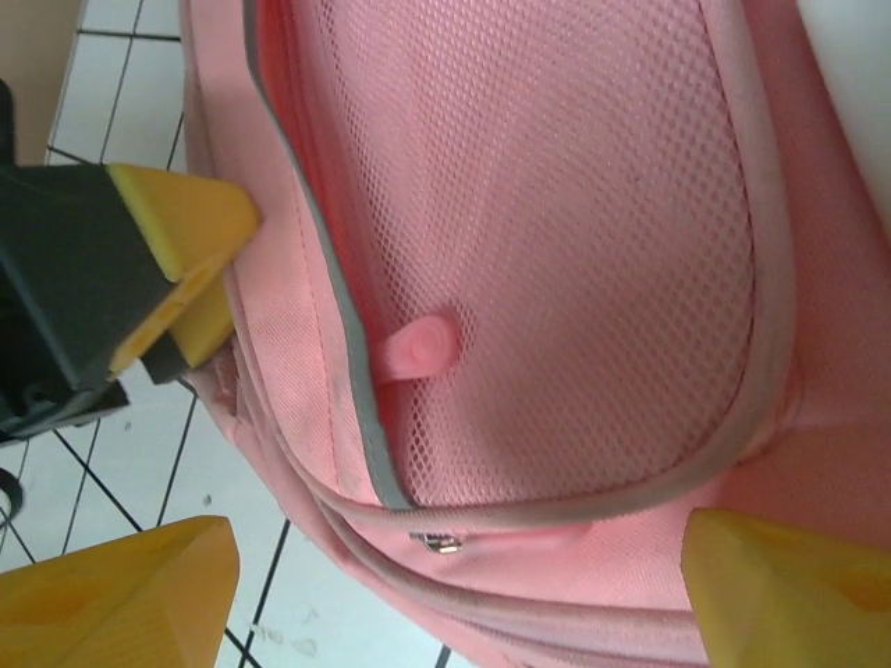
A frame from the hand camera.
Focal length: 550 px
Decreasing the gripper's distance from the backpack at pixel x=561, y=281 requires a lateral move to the right.
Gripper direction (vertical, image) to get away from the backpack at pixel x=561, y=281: down.
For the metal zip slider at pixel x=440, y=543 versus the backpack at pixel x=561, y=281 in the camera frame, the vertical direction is down.
